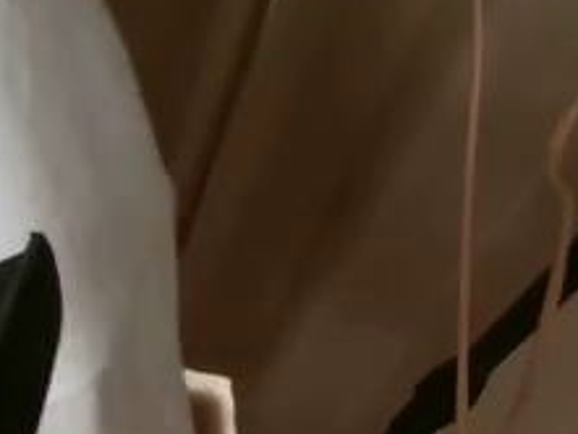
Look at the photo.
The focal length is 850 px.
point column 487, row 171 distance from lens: 30.2 inches
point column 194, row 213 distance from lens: 42.6 inches
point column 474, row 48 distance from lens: 27.4 inches
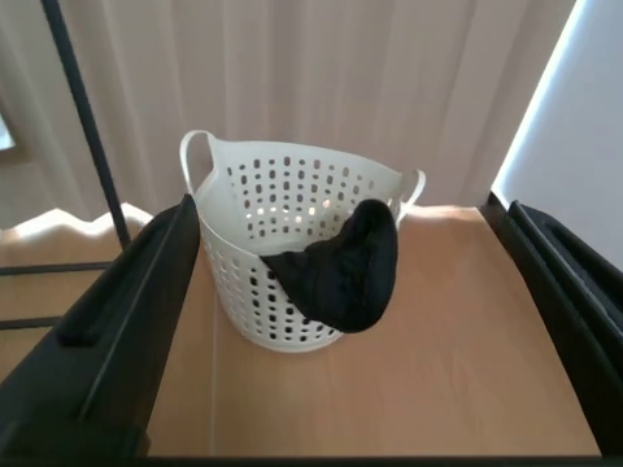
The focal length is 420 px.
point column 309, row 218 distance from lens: 42.1 inches
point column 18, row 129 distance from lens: 37.6 inches
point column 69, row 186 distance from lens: 42.0 inches
